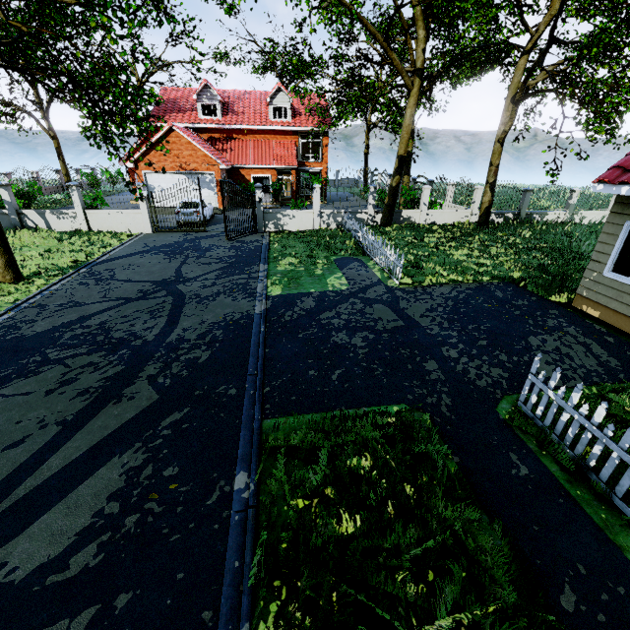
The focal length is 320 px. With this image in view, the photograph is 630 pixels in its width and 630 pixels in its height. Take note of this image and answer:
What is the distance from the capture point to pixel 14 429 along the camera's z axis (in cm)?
501

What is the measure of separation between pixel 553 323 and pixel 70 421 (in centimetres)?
1069

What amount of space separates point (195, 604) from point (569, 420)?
19.0 ft

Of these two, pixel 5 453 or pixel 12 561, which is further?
pixel 5 453

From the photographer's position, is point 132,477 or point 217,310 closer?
point 132,477

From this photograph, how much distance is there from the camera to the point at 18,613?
3.02 meters

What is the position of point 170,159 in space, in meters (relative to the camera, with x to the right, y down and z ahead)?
(-10.52, -11.31, 22.98)

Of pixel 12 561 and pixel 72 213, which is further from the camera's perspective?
pixel 72 213

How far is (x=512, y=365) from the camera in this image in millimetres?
6516

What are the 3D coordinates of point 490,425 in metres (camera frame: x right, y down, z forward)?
(2.85, 1.79, 5.10)

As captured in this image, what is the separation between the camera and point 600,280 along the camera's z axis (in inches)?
331

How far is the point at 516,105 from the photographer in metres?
14.6

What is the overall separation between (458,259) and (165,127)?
2147cm

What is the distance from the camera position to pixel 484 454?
181 inches

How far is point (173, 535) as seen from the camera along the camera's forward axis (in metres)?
3.66

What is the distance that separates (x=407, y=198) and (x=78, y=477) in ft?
76.2

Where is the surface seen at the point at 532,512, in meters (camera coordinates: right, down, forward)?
(2.66, 2.41, 3.85)

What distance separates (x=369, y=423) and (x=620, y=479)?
3.30 metres

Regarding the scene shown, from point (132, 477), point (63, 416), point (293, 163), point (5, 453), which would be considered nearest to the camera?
point (132, 477)

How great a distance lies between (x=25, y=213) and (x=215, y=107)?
17526 mm

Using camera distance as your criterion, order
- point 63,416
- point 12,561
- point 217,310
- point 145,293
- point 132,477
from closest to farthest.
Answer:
point 12,561 < point 132,477 < point 63,416 < point 217,310 < point 145,293

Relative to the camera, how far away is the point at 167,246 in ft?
50.0

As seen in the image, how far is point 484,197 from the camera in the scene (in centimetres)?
1734
